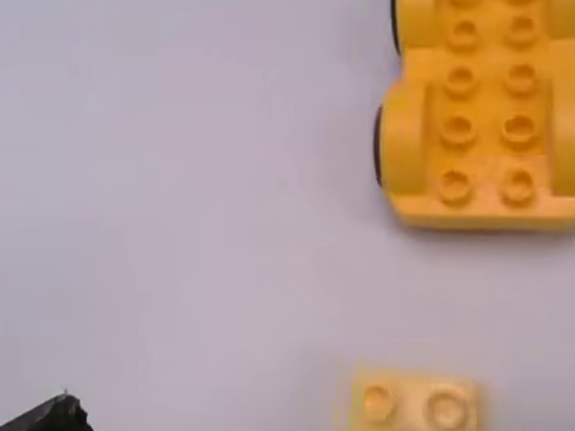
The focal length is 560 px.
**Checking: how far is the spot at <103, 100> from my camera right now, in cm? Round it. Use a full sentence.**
The spot at <103, 100> lies at roughly 23 centimetres from the camera.

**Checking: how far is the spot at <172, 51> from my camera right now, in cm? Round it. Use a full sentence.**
The spot at <172, 51> lies at roughly 23 centimetres from the camera.

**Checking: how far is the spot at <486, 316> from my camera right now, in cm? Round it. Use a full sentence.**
The spot at <486, 316> lies at roughly 15 centimetres from the camera.

